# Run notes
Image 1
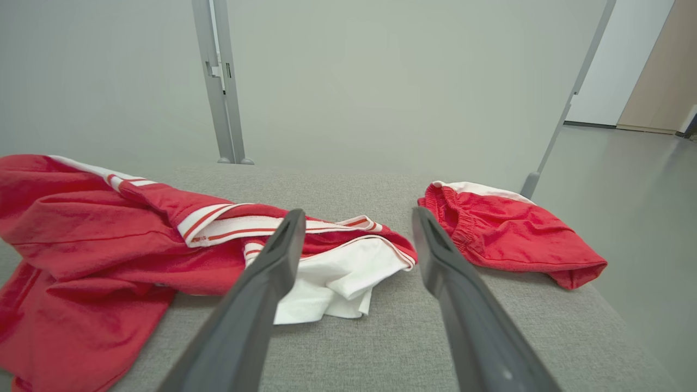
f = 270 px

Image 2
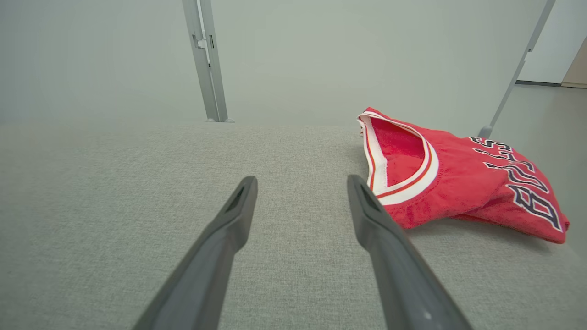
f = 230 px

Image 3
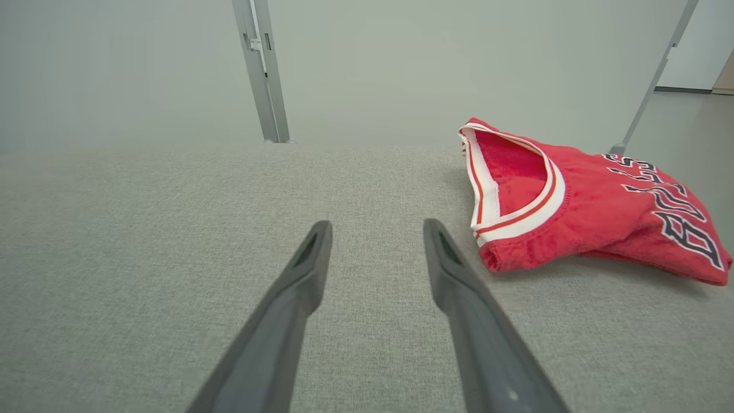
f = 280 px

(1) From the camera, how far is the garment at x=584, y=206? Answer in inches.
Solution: About 8.6 in
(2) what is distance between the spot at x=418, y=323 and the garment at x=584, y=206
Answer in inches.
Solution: About 6.3 in
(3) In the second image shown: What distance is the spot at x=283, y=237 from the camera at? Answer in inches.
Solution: About 8.7 in
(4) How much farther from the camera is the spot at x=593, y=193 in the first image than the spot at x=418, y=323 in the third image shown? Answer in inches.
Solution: 56.3 in
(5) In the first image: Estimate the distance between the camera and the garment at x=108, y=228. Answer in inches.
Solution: About 7.9 in
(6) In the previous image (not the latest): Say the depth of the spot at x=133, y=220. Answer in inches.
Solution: About 9.2 in
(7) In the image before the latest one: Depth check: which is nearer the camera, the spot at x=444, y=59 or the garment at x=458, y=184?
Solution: The garment at x=458, y=184
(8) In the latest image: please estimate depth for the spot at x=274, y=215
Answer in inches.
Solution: About 11.2 in
